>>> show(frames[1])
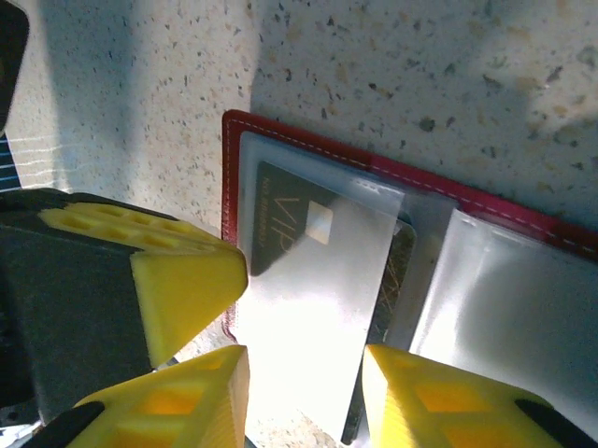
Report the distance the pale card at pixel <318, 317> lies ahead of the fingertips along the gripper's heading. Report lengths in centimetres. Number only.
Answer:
2.6
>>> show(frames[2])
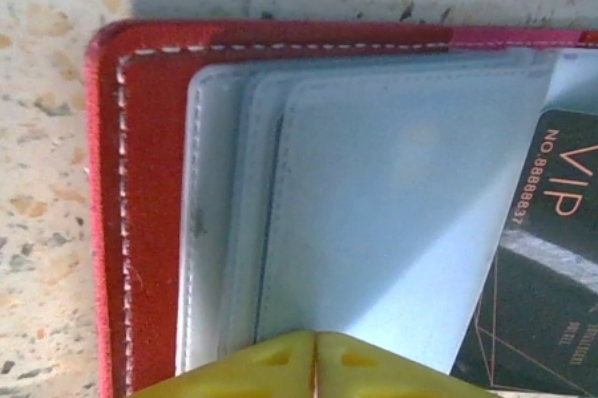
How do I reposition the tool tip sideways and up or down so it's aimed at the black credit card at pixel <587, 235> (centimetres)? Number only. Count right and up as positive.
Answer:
(6.7, 0.0)
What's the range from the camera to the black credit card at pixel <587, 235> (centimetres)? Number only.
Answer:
12.7
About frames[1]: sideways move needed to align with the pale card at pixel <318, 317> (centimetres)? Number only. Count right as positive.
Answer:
0.4
